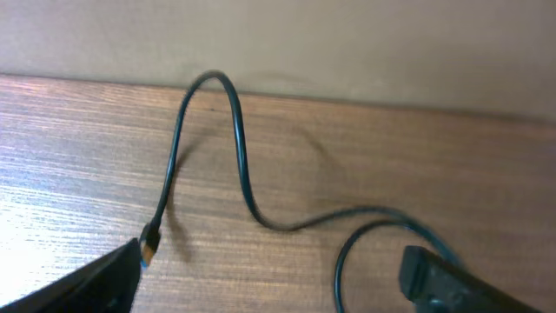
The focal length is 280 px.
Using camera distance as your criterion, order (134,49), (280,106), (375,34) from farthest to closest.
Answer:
(280,106) > (134,49) > (375,34)

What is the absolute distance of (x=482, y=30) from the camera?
0.21m

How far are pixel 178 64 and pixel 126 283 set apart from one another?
8.45 inches

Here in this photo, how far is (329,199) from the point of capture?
256 mm

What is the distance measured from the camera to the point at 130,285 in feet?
0.29

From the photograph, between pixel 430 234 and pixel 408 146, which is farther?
pixel 408 146

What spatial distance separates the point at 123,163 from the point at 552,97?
0.42 meters

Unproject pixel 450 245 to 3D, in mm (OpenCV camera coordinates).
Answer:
(159, 81, 252)

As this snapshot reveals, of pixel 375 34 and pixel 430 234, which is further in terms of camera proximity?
pixel 430 234

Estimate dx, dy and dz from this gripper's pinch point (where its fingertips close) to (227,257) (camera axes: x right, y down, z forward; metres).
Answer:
(-0.038, 0.047, 0.131)

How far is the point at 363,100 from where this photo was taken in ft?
0.99

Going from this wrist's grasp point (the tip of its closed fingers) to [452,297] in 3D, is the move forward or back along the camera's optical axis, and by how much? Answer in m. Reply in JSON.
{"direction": "back", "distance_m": 0.023}

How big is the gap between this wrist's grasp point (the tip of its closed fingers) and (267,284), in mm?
144

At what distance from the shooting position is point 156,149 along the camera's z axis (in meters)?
0.26

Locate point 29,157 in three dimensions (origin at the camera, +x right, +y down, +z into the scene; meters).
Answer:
(-0.210, 0.002, 0.238)

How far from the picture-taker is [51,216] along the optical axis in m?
0.22

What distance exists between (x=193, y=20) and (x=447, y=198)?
0.908 feet

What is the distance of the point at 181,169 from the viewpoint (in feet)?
0.82

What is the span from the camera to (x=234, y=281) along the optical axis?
0.722 feet

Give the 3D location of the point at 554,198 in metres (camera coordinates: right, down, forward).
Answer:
(0.286, 0.044, 0.286)

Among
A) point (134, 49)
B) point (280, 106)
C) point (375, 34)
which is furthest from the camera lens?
point (280, 106)

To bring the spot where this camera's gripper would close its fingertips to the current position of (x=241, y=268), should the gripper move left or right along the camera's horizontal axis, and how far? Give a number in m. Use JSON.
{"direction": "left", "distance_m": 0.027}

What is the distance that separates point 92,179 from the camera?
23.8 centimetres

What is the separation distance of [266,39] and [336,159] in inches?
4.99

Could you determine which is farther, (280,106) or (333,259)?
(280,106)

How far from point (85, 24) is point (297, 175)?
21.1 cm

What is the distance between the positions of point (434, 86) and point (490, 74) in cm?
4.6
